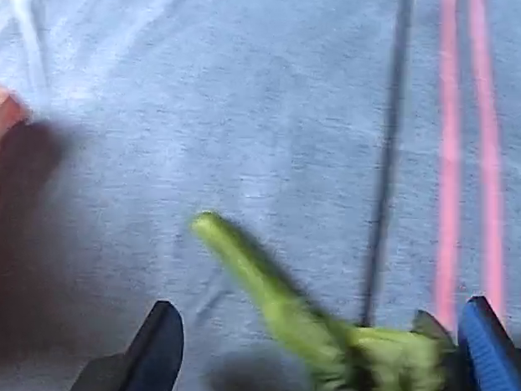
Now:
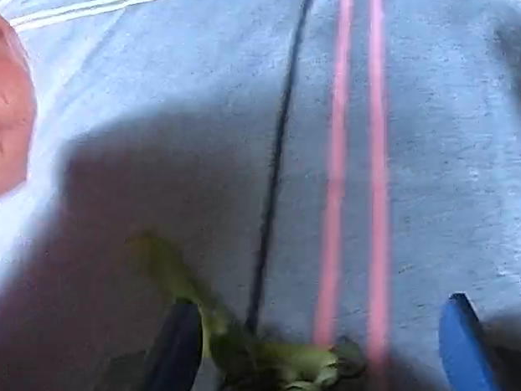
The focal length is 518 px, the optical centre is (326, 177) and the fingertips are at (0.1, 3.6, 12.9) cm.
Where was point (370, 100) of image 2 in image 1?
[479, 92]
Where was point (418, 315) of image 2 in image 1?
out of view
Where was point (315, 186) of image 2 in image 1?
[432, 163]
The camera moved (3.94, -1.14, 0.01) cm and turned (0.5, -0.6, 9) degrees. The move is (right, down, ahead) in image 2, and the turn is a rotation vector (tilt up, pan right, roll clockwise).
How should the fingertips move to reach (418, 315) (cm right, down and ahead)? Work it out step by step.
Match in image 1: out of view, so can't triangulate
Depth by eye ≈ 13.3 cm
Right of the camera ≈ 2.5 cm
Down from the camera ≈ 3.7 cm
Offset = (right, down, depth) − fingertips = (2.5, 3.7, 13.3) − (0.1, 3.6, 12.9) = (2.4, 0.1, 0.4) cm
Is that point where the fingertips would close? maybe
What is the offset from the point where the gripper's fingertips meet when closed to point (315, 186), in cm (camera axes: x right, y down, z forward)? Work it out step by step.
Match in image 1: (432, 163)
Lens distortion: small
Without the rotation = (432, 163) rotated by (-0.5, 0.6, -9) degrees = (434, 151)
Shift in x = 434 − 315 = 119 px
Pixels from centre = 434 − 326 = 108 px
Depth = (focal length × move right − pixels from centre × move ahead) ÷ shift = (518 × 3.94 − 108 × 0.01) ÷ 119 = (2040.92 − 1.08) ÷ 119 = 2039.84 ÷ 119 = 17.1 cm
Right of the camera = (x − centre x) × depth ÷ focal length = (315 − 326) × 17.1 ÷ 518 = -0.4 cm
Down from the camera = (y − centre y) × depth ÷ focal length = (186 − 177) × 17.1 ÷ 518 = 0.3 cm
Offset = (right, down, depth) − fingertips = (-0.4, 0.3, 17.1) − (0.1, 3.6, 12.9) = (-0.5, -3.3, 4.2) cm
Is that point where the fingertips would close? no
